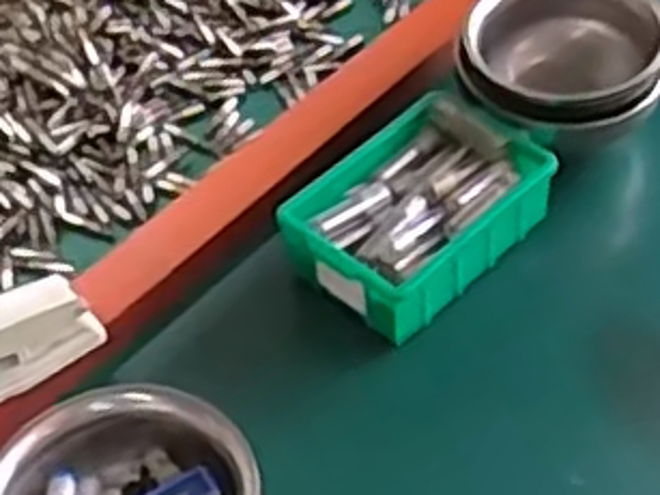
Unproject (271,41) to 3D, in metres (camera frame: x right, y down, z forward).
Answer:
(-0.039, -0.138, 0.834)

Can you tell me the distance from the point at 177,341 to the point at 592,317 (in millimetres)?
244

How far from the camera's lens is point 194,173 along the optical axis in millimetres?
768

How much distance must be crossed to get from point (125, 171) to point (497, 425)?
0.28 metres

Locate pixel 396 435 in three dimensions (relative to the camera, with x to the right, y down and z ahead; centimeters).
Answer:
(3.6, 10.2, 64.7)

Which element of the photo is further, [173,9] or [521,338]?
[173,9]

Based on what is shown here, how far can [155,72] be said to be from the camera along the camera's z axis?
80.8 centimetres

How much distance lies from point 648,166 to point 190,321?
0.33 meters

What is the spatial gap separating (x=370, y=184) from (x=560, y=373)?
0.15 meters

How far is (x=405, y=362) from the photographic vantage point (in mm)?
672

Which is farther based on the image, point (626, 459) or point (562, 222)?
point (562, 222)

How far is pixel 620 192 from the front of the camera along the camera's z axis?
2.577 ft

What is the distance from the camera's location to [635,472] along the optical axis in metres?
0.62

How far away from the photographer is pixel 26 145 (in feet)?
2.49

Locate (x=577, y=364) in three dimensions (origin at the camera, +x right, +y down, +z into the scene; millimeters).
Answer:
(142, 67, 679)

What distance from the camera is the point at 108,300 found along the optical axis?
26.71 inches

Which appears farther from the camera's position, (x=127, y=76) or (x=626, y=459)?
(x=127, y=76)

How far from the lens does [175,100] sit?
80.2 centimetres

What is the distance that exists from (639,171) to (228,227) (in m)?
0.28

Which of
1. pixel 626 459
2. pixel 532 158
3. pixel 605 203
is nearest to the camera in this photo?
pixel 626 459

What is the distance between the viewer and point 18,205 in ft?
2.44

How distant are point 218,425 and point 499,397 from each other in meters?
0.17

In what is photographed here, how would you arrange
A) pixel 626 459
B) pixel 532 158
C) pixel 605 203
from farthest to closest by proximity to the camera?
pixel 605 203, pixel 532 158, pixel 626 459
